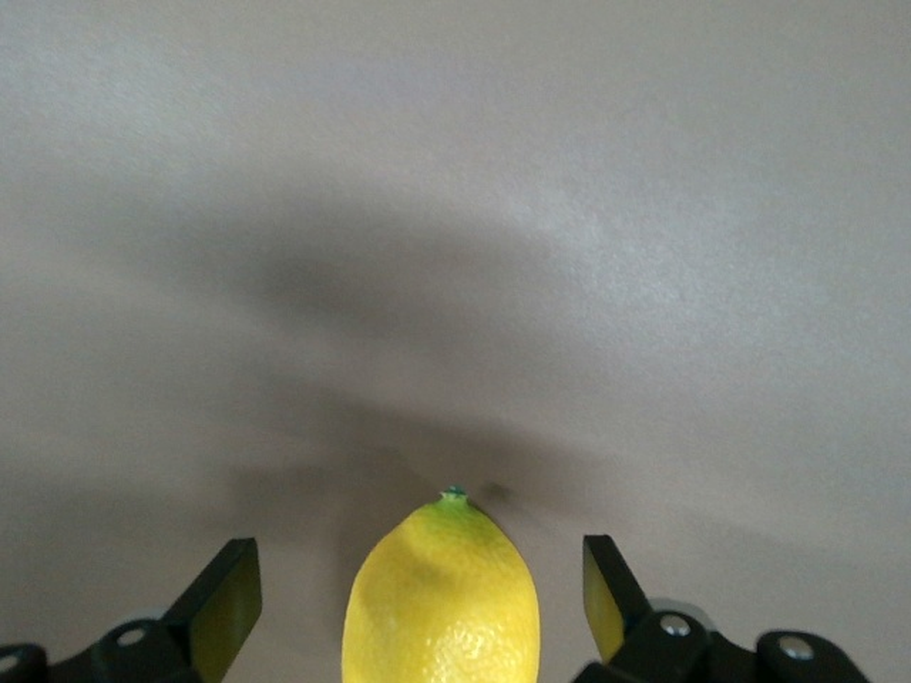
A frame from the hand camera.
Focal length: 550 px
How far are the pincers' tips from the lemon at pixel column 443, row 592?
2.4 cm
